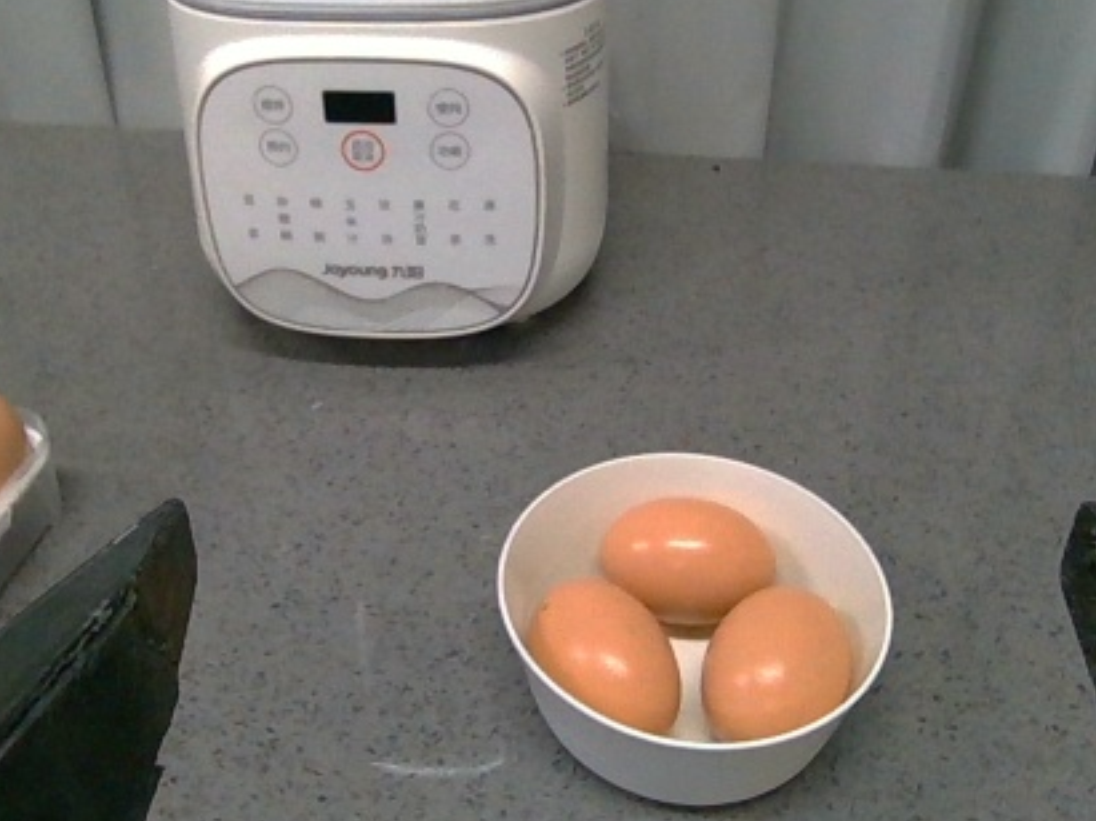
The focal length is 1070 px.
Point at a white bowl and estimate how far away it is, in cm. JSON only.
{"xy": [676, 769], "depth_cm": 29.2}
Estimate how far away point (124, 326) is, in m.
0.544
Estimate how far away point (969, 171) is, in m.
0.747
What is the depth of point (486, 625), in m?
0.373
